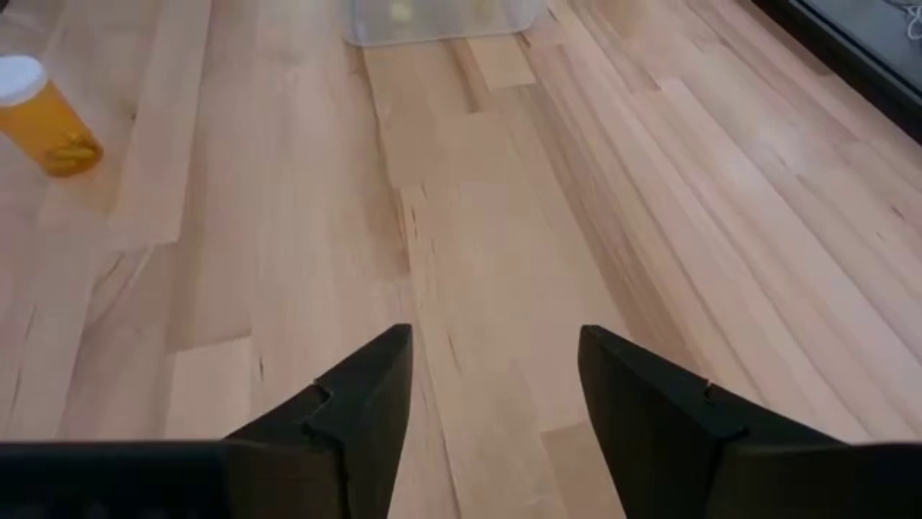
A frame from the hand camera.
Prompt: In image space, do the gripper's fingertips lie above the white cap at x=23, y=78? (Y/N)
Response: N.

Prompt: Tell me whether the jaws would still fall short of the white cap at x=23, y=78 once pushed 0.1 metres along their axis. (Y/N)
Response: Y

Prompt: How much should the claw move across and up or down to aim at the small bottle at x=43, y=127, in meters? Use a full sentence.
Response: The planar move that aligns the end effector with the small bottle at x=43, y=127 is 0.283 metres left and 0.032 metres up.

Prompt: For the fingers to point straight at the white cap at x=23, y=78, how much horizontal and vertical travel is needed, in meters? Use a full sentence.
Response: The planar move that aligns the end effector with the white cap at x=23, y=78 is 0.280 metres left and 0.062 metres up.

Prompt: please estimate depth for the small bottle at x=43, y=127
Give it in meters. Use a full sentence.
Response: The distance between the camera and the small bottle at x=43, y=127 comes out to 0.303 metres.

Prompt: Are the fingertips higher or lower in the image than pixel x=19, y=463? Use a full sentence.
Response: In the image, the fingertips appear higher than pixel x=19, y=463.

